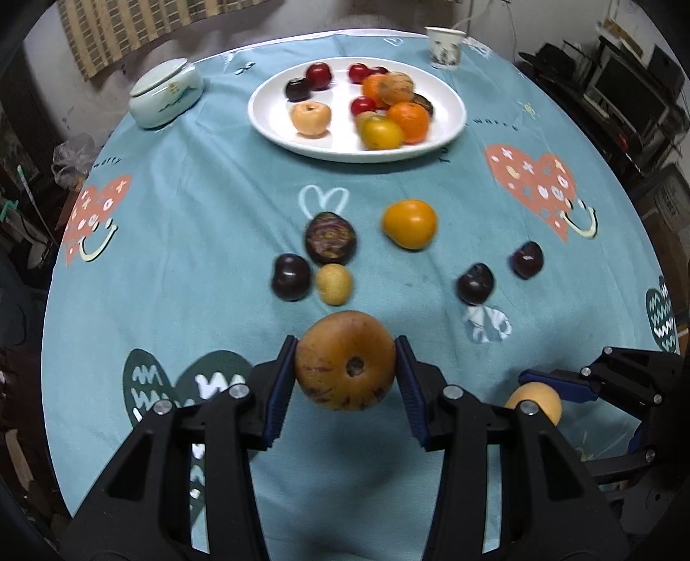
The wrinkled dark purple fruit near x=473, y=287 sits eighteen centimetres from the camera.
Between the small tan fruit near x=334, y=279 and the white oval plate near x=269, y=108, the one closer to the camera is the small tan fruit.
